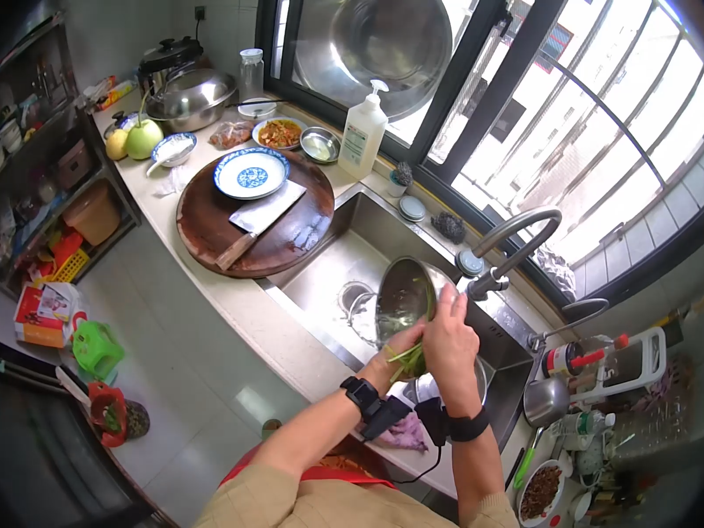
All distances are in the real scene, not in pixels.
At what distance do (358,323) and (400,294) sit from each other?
11.3cm

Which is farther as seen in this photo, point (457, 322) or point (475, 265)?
point (475, 265)

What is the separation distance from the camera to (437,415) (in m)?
0.33

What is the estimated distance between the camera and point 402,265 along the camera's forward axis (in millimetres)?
565

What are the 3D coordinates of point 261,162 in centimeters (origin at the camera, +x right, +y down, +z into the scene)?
(-23.1, -26.2, 63.3)

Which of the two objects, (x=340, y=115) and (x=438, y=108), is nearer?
(x=438, y=108)

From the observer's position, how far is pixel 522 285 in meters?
0.67

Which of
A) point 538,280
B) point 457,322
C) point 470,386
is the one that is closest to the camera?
point 470,386

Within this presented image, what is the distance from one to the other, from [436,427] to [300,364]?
27.4 centimetres

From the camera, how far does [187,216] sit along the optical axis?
52.7cm

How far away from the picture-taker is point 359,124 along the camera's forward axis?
23.41 inches

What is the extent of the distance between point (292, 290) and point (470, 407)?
0.58 meters

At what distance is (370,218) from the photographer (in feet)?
2.62

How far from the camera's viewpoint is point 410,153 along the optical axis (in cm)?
68.4

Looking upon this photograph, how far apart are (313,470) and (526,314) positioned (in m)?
0.68

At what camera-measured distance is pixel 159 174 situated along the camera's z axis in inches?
23.85

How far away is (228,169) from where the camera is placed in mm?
593

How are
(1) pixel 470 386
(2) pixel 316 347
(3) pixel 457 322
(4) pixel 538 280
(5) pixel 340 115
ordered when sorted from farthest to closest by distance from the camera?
(5) pixel 340 115, (4) pixel 538 280, (2) pixel 316 347, (3) pixel 457 322, (1) pixel 470 386

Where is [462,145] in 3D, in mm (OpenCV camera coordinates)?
(286, -308, 612)

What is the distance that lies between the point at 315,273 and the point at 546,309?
706 millimetres

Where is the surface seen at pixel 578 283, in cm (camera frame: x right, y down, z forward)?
(78.3, 6.0, 68.8)

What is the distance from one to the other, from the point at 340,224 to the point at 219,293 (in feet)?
1.46

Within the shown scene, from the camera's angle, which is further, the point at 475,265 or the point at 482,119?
the point at 475,265
